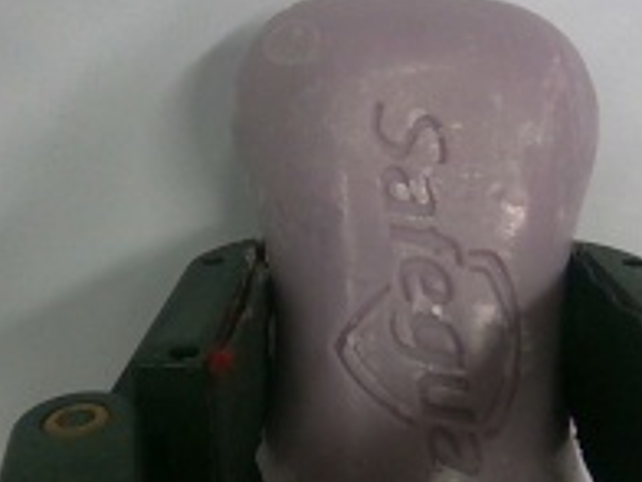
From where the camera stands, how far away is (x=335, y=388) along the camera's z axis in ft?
0.266

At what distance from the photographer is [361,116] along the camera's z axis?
0.082 metres

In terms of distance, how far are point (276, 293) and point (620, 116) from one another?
7.3cm

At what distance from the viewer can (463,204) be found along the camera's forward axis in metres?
0.080

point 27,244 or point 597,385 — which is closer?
point 597,385

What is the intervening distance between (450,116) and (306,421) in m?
0.039

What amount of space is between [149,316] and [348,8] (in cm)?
5.7

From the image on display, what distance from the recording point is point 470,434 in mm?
79

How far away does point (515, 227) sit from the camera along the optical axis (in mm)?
81

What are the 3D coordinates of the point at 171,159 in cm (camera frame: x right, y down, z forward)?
(-2.4, -1.3, 11.6)

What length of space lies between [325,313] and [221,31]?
0.058m

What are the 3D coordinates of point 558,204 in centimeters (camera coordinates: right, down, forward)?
(2.9, -0.4, 8.5)

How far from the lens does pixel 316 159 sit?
0.082m

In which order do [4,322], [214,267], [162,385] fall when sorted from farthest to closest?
1. [4,322]
2. [214,267]
3. [162,385]

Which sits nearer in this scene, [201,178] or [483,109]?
[483,109]

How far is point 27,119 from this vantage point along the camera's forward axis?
0.115 meters

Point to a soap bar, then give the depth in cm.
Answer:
(417, 257), 8.0 cm

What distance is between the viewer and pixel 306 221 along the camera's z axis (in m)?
0.083
